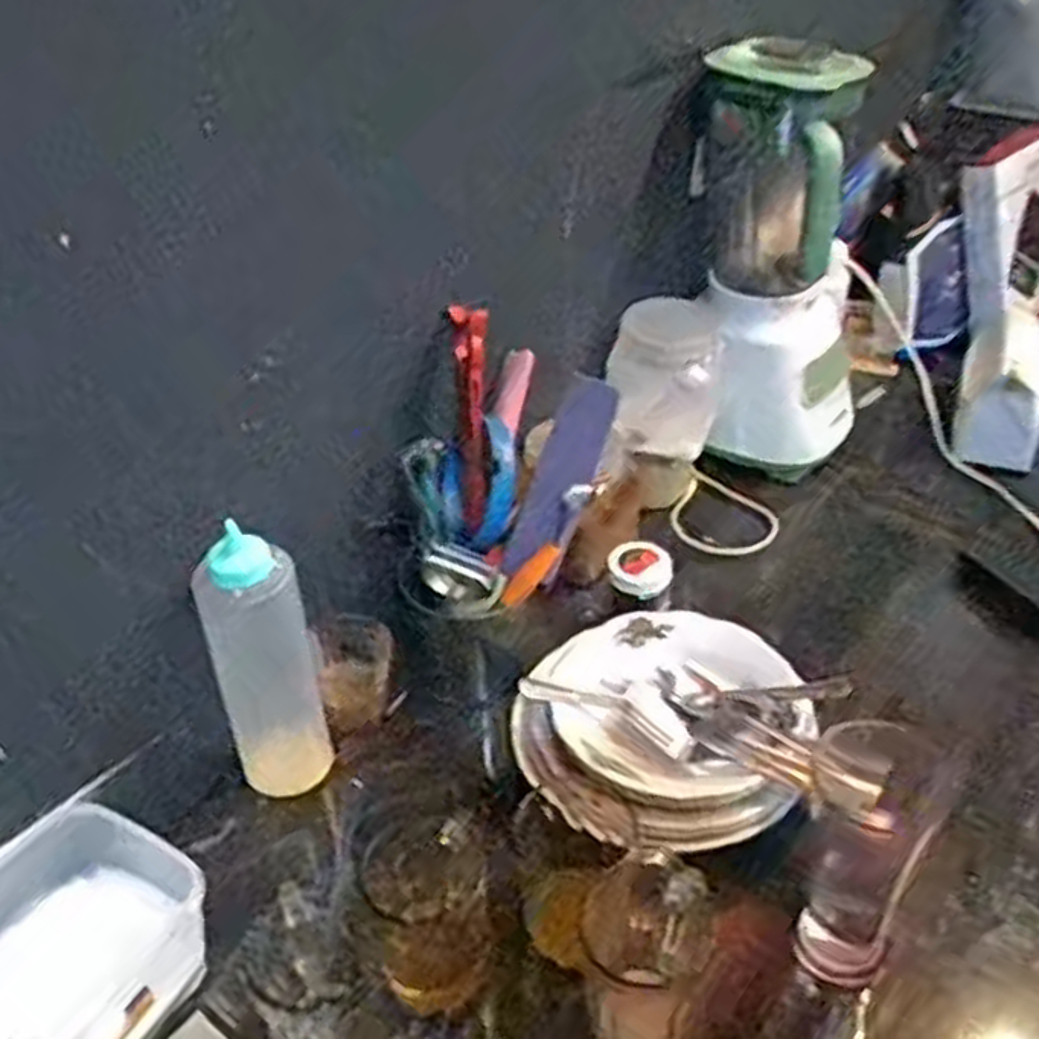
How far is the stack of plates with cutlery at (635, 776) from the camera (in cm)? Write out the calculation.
Endpoints: (531, 678), (801, 678)
Physical span ~ 20.3 cm
Span in pixels = 801 - 531 = 270 px
Focal length ~ 1090 px
Distance = focal length * physical span / span in pixels = 1090 * 20.3 / 270 = 82.0 cm
